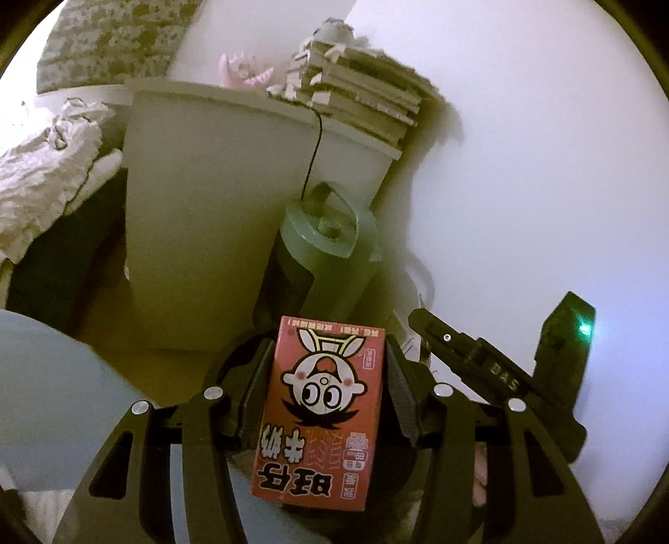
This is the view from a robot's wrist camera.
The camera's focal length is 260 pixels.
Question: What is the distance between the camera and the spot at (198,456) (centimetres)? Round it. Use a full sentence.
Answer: Along the camera's viewing axis, the spot at (198,456) is 5 centimetres out.

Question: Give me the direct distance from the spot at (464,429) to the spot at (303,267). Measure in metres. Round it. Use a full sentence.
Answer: Measured point to point, the spot at (464,429) and the spot at (303,267) are 0.38 metres apart.

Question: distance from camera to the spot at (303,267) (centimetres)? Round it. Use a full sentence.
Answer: The distance from the camera to the spot at (303,267) is 42 centimetres.

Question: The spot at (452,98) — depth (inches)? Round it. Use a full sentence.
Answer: Looking through the camera, the spot at (452,98) is about 17 inches away.

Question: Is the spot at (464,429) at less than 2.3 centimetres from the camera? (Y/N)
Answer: N.

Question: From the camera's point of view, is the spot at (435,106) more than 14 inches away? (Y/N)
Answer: Y.

